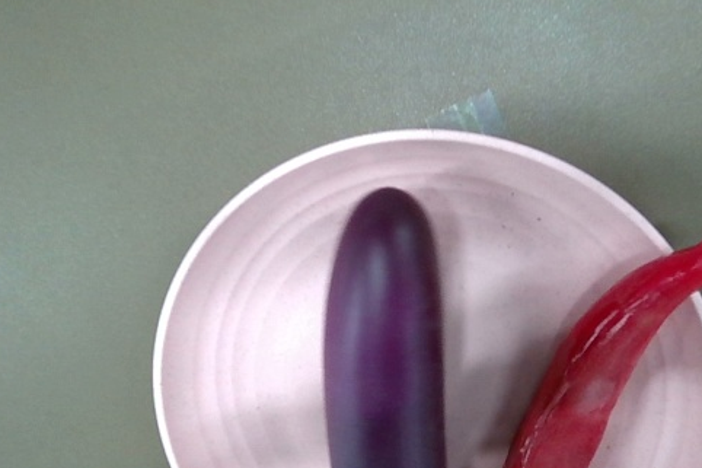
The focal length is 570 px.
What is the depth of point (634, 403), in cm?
20.4
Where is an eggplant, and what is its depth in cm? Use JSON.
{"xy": [383, 336], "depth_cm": 16.8}
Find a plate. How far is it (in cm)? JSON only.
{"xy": [535, 236], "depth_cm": 19.1}
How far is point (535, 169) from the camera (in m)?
0.17
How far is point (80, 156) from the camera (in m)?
0.21
